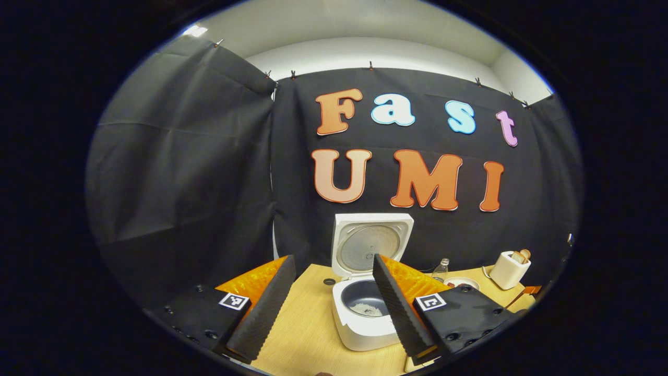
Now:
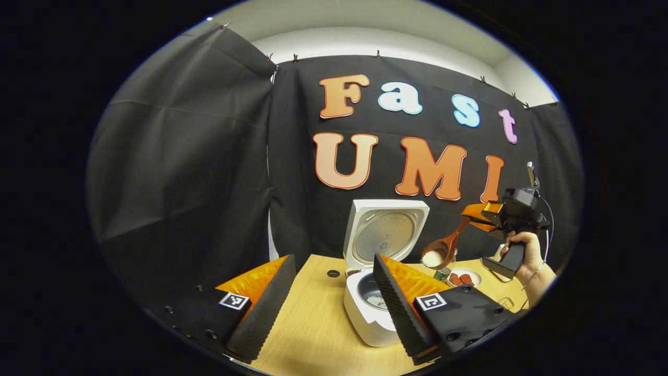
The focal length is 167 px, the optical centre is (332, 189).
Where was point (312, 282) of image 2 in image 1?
[307, 289]
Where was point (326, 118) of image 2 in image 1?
[323, 135]
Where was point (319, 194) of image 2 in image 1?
[319, 208]
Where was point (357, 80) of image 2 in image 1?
[351, 95]
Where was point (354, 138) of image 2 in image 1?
[349, 153]
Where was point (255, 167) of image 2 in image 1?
[259, 182]
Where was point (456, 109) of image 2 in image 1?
[450, 117]
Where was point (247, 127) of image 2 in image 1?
[250, 145]
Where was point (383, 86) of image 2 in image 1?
[376, 100]
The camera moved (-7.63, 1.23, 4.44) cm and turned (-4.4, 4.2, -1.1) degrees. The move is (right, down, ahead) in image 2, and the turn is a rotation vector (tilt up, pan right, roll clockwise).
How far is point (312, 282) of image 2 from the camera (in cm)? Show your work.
Same point in image 1: (307, 289)
Lens distortion: too large to triangulate
Depth by eye ≈ 58.3 cm
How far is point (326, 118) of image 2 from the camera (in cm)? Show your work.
Same point in image 1: (323, 135)
Lens distortion: too large to triangulate
Depth by eye ≈ 81.0 cm
